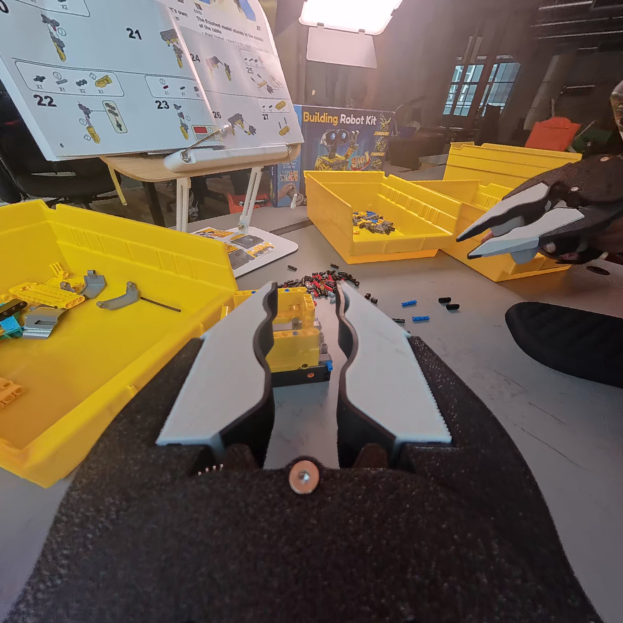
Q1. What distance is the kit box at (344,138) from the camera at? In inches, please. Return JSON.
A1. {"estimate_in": 26.1}

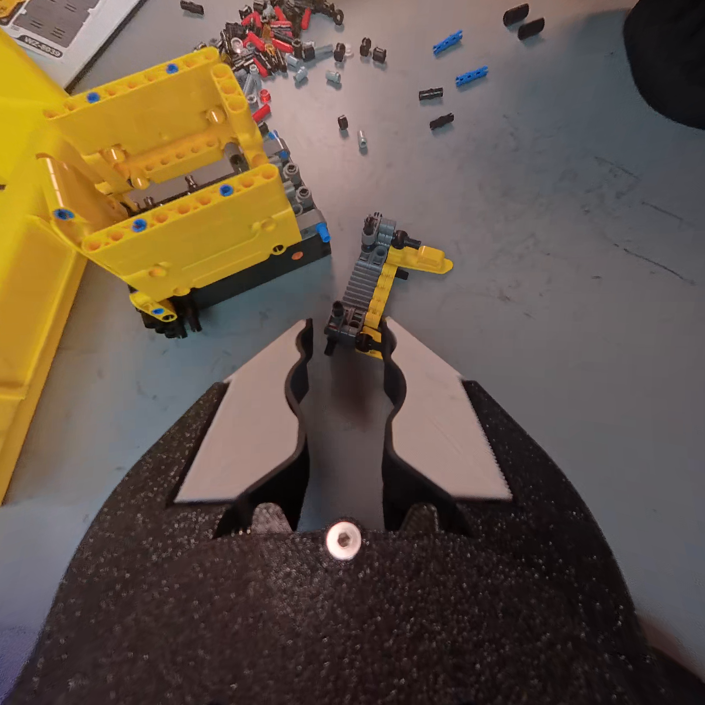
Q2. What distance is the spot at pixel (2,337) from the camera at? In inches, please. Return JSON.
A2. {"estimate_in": 4.9}

